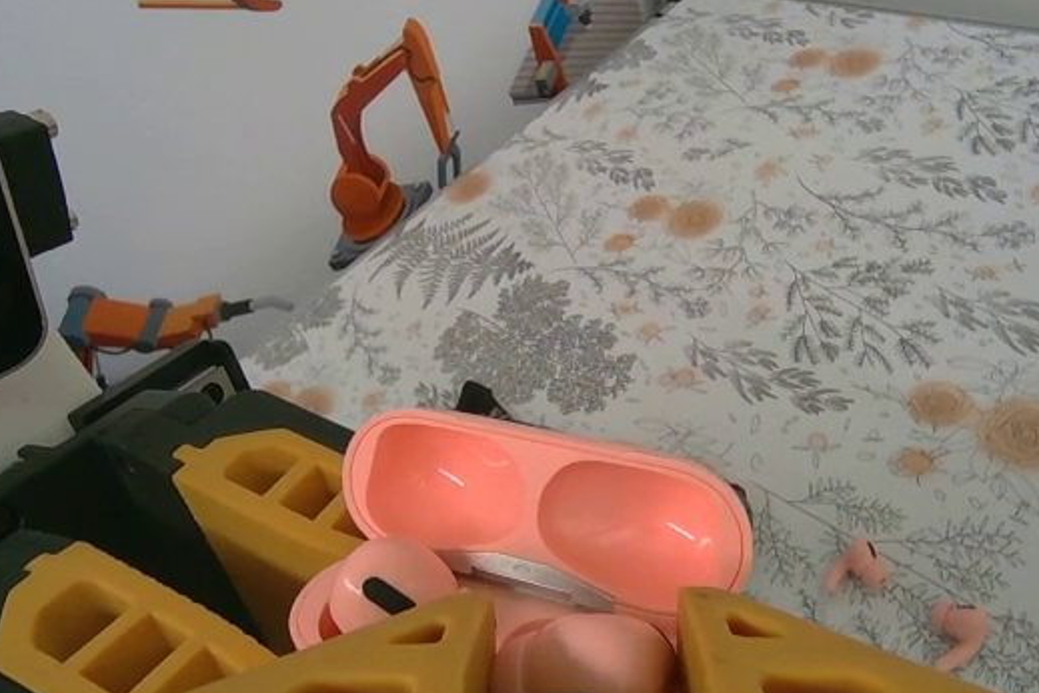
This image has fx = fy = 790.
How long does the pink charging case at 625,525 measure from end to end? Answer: around 59 mm
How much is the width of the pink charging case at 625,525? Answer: around 20 mm
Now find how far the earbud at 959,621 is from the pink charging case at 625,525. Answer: around 284 mm
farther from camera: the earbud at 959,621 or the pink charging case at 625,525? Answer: the earbud
